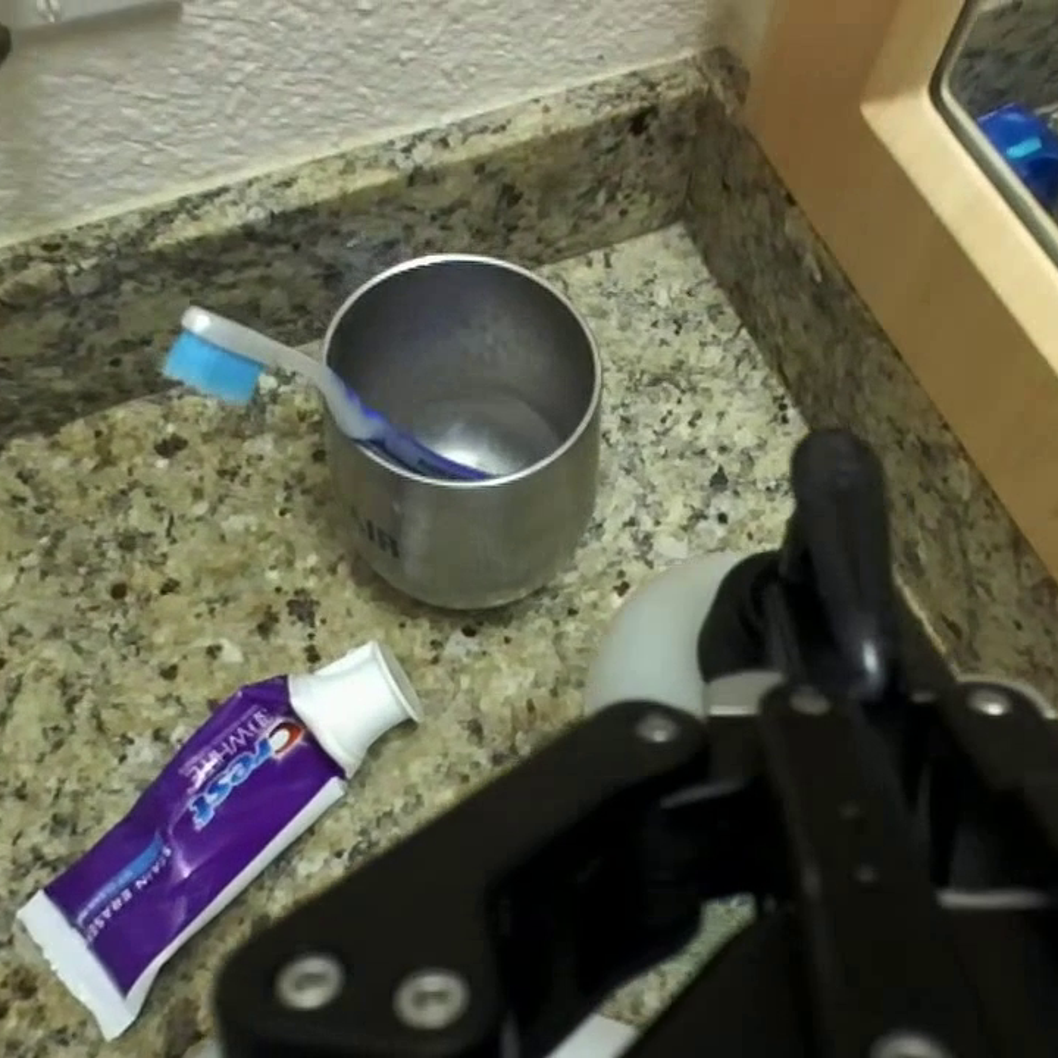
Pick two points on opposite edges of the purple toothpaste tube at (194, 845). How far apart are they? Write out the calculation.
True size: about 13.3 cm
Edge pixels: (62, 980), (386, 651)
Size in pixels = sqrt((386 - 62)^2 + (980 - 651)^2) = 462 px
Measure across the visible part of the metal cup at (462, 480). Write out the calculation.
True size: about 11.1 cm
Edge pixels: (462, 256), (462, 607)
Size in pixels = 607 - 256 = 351 px
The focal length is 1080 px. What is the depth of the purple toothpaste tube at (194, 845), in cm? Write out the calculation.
Distance = focal length * true size / size in pixels = 1080 * 13.3 / 462 = 31.1 cm
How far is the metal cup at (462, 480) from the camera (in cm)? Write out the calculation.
Distance = focal length * true size / size in pixels = 1080 * 11.1 / 351 = 34.2 cm
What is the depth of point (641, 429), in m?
0.431
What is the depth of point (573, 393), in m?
0.341
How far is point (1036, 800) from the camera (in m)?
0.101
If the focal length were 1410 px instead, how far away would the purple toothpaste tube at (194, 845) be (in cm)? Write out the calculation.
Distance = focal length * true size / size in pixels = 1410 * 13.3 / 462 = 40.6 cm
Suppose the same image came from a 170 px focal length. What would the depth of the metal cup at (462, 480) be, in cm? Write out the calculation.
Distance = focal length * true size / size in pixels = 170 * 11.1 / 351 = 5.4 cm
